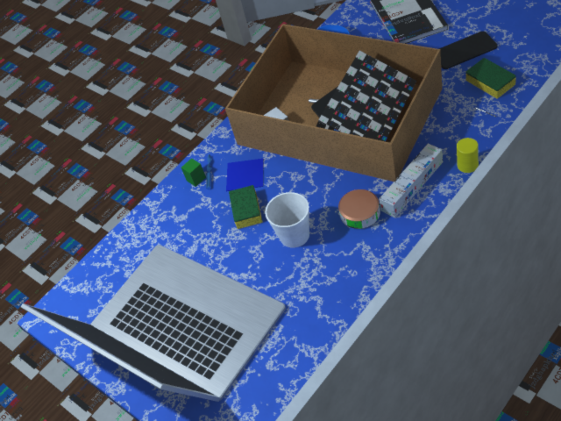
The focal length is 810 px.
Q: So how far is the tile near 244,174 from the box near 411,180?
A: around 0.39 meters
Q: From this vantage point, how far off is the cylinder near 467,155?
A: around 1.69 meters
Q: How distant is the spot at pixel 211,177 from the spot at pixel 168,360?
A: around 0.47 meters
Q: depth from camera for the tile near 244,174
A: around 1.85 meters
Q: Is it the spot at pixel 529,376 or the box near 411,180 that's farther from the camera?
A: the spot at pixel 529,376
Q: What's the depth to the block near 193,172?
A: around 1.83 meters
